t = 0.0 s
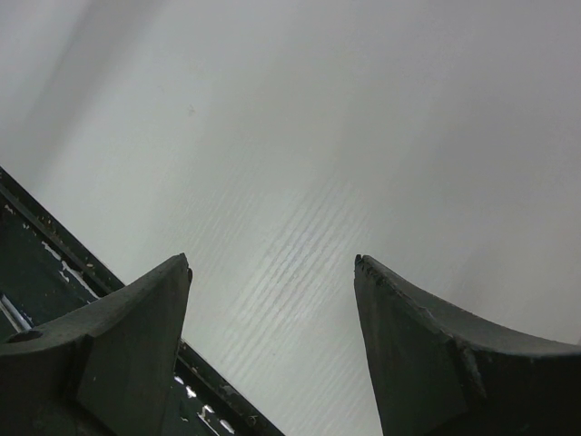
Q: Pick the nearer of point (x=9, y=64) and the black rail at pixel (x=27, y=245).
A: The black rail at pixel (x=27, y=245).
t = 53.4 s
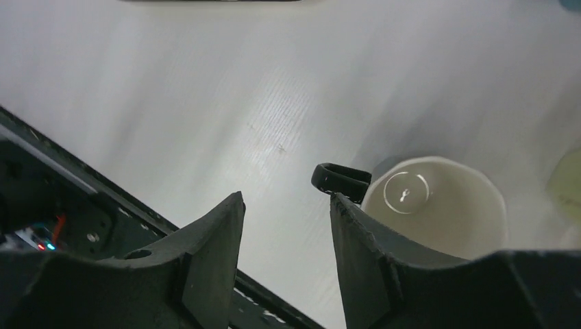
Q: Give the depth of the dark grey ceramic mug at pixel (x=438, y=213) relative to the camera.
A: ~0.278 m.
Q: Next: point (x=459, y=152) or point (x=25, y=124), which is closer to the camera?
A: Point (x=459, y=152).
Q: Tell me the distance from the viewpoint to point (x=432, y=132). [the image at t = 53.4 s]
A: ~0.271 m.
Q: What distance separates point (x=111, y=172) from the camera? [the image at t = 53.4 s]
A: ~0.356 m.
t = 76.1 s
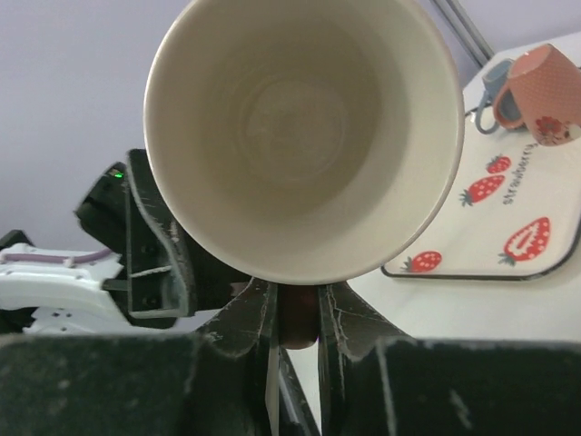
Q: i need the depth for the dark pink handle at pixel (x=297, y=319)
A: ~0.119 m.
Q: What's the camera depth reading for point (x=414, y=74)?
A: ~0.108 m.
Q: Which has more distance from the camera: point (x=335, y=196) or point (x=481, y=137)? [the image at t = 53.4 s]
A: Point (x=481, y=137).
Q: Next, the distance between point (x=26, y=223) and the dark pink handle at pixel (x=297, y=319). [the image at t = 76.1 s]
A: ~0.752 m.
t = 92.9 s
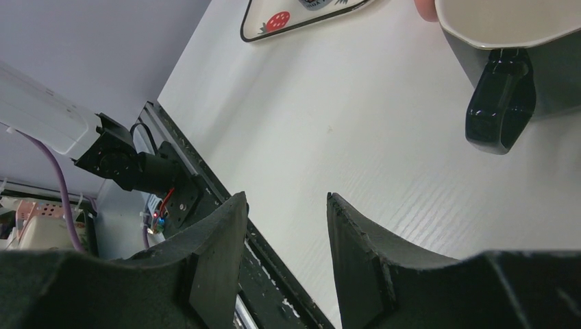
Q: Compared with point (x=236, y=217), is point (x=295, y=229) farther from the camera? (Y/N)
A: Y.
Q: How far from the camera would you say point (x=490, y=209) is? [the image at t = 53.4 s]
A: ~0.267 m.
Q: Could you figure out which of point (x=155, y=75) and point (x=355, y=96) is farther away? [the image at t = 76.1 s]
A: Point (x=355, y=96).
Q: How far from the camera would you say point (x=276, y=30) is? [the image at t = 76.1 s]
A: ~0.112 m.
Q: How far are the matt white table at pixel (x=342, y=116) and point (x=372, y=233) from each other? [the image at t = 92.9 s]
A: ~0.238 m.
